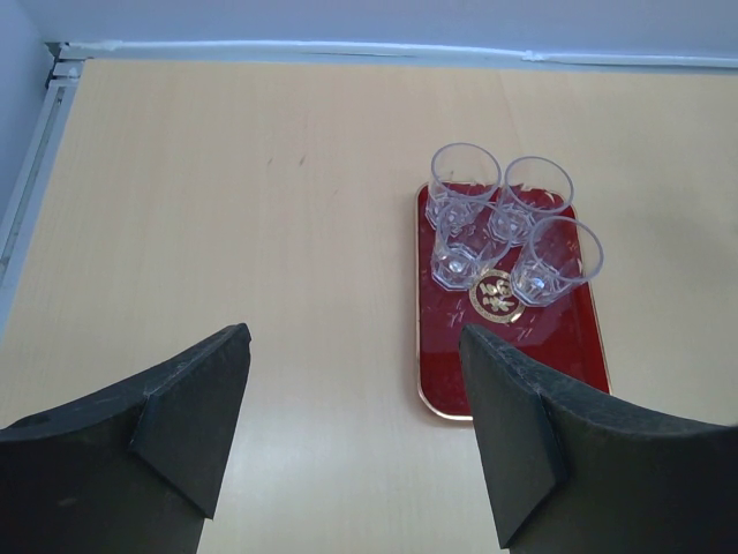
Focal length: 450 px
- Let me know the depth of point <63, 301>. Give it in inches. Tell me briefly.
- Point <63, 301> appears at a camera distance of 15.2 in.
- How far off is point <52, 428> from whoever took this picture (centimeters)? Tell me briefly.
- The camera is separated from point <52, 428> by 6.6 cm.
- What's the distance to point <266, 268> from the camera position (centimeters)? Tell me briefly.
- The camera is separated from point <266, 268> by 41.7 cm.
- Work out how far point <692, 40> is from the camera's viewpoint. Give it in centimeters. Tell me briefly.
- Point <692, 40> appears at a camera distance of 61.4 cm.
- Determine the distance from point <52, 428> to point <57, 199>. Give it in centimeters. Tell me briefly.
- The direct distance between point <52, 428> and point <57, 199> works out to 45.8 cm.
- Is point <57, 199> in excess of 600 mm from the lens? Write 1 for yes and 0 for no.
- 0
